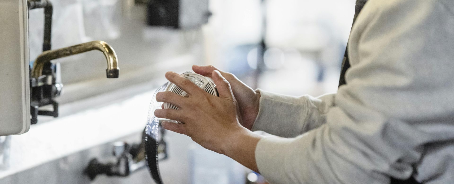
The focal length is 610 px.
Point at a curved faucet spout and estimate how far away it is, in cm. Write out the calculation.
Position in the image: (76, 51)
Edge pixels: (35, 61), (115, 55)
Apparent size = sqrt((115 - 35)**2 + (61 - 55)**2) = 80 px
Physical size ~ 16.5 cm
Distance = focal length * physical size / apparent size = 610 * 16.5 / 80 = 125.8 cm
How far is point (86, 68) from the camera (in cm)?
164.0
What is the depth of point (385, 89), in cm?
95.4
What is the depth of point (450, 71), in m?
0.949
